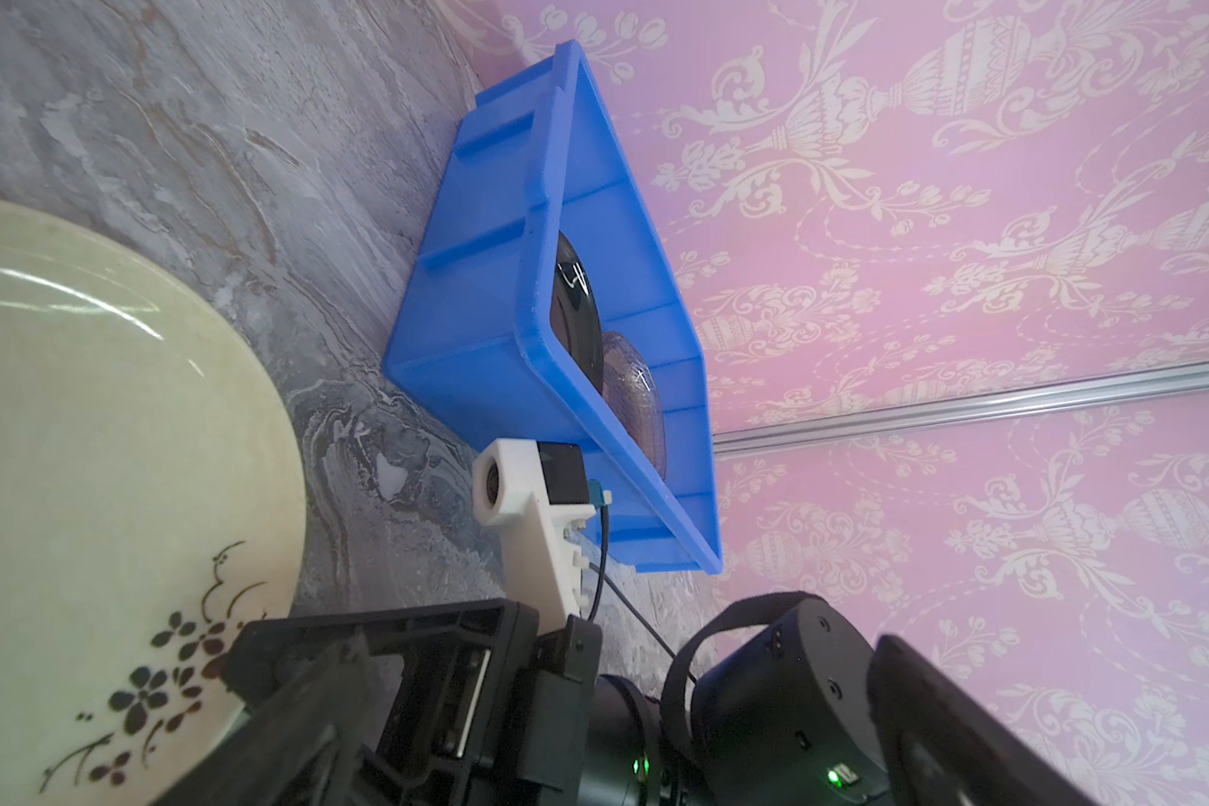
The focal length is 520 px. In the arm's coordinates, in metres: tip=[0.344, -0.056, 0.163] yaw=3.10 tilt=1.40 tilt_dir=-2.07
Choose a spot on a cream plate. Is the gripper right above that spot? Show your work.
Cream plate: pixel (100, 504)
Where the gripper would land: (108, 693)
Error right in the image ≈ -0.023 m
Error up in the image ≈ 0.042 m
Image right, in the arm's axes = (cos(yaw), sin(yaw)) = (cos(3.10), sin(3.10)) = (-0.999, 0.042)
Image up, in the arm's axes = (-sin(yaw), cos(yaw)) = (-0.042, -0.999)
Move = error right · image right + error up · image up = -0.023 · (-0.999, 0.042) + 0.042 · (-0.042, -0.999) = (0.021, -0.043) m
Target = tip + move = (0.344, -0.056) + (0.021, -0.043) = (0.365, -0.099) m
Distance to move = √(0.021² + (-0.043)²) = 0.048 m
Lined up (within 0.02 m)? 0.048 ≥ 0.02, so no
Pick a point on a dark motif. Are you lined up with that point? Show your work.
Dark motif: pixel (161, 690)
Where the gripper would land: (108, 693)
Error right in the image ≈ 0.011 m
Error up in the image ≈ 0.001 m
Image right, in the arm's axes = (cos(yaw), sin(yaw)) = (cos(3.10), sin(3.10)) = (-0.999, 0.042)
Image up, in the arm's axes = (-sin(yaw), cos(yaw)) = (-0.042, -0.999)
Move = error right · image right + error up · image up = 0.011 · (-0.999, 0.042) + 0.001 · (-0.042, -0.999) = (-0.011, -0.001) m
Target = tip + move = (0.344, -0.056) + (-0.011, -0.001) = (0.333, -0.057) m
Distance to move = √((-0.011)² + (-0.001)²) = 0.011 m
Lined up (within 0.02 m)? 0.011 < 0.02, so yes
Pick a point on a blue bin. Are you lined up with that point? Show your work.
Blue bin: pixel (479, 361)
Where the gripper would land: (108, 693)
Error right in the image ≈ 0.054 m
Error up in the image ≈ 0.126 m
Image right, in the arm's axes = (cos(yaw), sin(yaw)) = (cos(3.10), sin(3.10)) = (-0.999, 0.042)
Image up, in the arm's axes = (-sin(yaw), cos(yaw)) = (-0.042, -0.999)
Move = error right · image right + error up · image up = 0.054 · (-0.999, 0.042) + 0.126 · (-0.042, -0.999) = (-0.059, -0.124) m
Target = tip + move = (0.344, -0.056) + (-0.059, -0.124) = (0.285, -0.180) m
Distance to move = √((-0.059)² + (-0.124)²) = 0.137 m
Lined up (within 0.02 m)? 0.137 ≥ 0.02, so no
